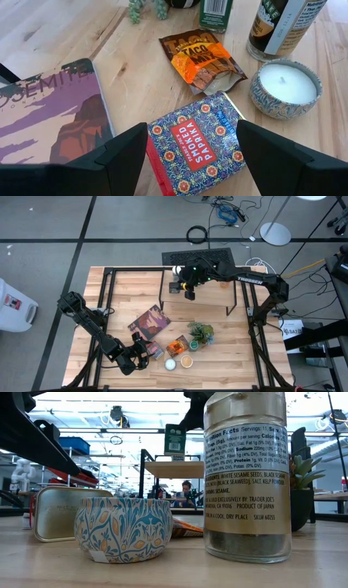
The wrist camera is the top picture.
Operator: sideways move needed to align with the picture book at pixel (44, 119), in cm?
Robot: left: 15.4 cm
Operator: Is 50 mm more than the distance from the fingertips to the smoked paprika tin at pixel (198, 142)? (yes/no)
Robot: yes
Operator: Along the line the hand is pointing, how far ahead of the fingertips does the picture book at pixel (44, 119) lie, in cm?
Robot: 7.5 cm
